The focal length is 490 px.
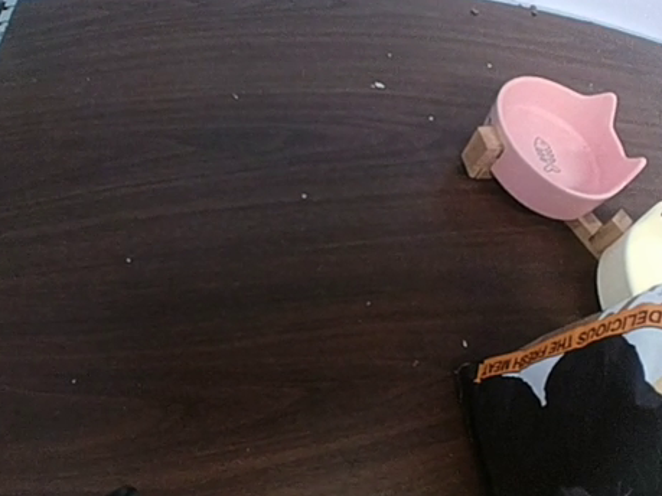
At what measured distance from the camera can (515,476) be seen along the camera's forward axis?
0.740ft

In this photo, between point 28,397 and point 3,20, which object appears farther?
point 3,20

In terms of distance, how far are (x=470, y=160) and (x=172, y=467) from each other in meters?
0.31

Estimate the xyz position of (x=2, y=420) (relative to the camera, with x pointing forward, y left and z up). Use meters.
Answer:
(0.236, 0.201, -0.102)

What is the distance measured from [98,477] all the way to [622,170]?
0.44m

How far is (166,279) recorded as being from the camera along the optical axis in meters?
0.30

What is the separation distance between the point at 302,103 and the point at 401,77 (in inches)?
4.10

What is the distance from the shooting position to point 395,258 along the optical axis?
33.5cm

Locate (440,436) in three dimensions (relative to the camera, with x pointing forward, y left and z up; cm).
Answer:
(28.2, -6.8, -11.7)

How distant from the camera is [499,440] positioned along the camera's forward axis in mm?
242

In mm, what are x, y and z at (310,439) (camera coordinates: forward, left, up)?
(269, 12, -112)

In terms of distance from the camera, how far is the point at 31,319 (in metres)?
0.27

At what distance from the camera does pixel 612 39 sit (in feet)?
1.88

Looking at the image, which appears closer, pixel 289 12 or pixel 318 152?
pixel 318 152

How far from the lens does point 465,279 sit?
0.34 m

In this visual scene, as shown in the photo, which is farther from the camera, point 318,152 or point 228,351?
point 318,152

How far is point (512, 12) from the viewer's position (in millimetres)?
536

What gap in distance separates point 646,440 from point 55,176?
0.39 m

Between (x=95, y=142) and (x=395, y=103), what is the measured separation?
9.86 inches

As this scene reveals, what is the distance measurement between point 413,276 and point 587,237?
0.17 meters

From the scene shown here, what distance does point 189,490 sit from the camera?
0.24m

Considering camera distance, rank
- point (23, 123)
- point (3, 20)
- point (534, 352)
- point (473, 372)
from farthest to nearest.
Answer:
1. point (3, 20)
2. point (23, 123)
3. point (473, 372)
4. point (534, 352)

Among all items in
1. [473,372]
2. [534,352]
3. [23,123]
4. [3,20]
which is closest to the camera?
[534,352]
